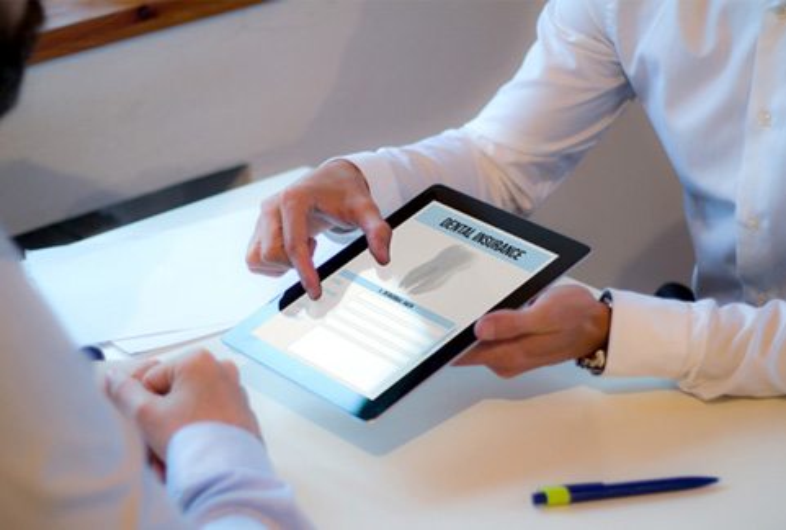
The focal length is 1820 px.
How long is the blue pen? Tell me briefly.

0.13 m or so.

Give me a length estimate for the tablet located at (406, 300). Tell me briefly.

Best guess, 0.24 m.

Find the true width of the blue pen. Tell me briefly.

It's about 0.01 m across.

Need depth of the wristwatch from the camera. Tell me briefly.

Maybe 1.39 m.

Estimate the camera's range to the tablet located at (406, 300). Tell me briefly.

Maybe 1.38 m.

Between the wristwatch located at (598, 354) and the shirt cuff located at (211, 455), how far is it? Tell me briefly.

Looks like 0.35 m.

